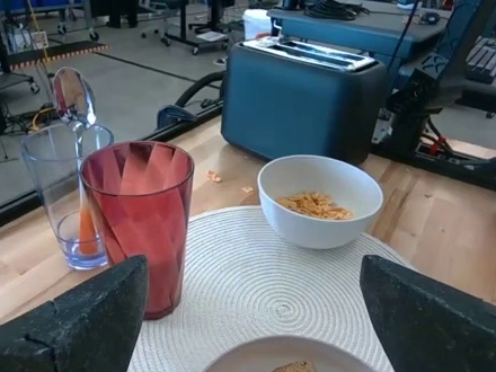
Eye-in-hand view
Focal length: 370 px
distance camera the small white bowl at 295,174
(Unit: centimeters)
About 49.9 cm from the camera.
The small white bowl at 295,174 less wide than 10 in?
yep
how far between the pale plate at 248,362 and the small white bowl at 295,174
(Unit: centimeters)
I get 26.7 cm.
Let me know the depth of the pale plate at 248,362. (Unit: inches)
The camera is 12.5 in from the pale plate at 248,362.
